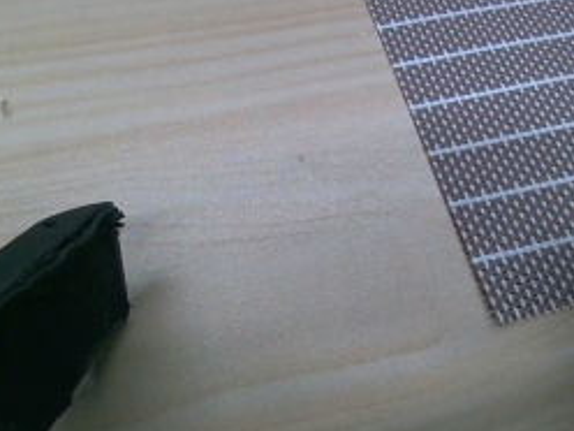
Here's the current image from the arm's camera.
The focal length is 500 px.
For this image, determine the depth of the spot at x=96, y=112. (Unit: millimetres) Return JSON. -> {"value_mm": 118}
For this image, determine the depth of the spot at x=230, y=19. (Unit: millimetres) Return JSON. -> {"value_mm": 128}
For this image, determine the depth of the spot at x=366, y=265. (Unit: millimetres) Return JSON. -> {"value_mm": 99}
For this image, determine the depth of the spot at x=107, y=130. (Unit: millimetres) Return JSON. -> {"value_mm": 116}
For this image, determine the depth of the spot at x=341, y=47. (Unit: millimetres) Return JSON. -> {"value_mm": 122}
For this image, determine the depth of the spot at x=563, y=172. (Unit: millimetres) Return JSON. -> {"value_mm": 104}
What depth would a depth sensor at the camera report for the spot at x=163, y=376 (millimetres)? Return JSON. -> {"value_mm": 93}
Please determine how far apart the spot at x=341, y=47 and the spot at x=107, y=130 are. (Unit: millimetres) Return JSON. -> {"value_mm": 59}
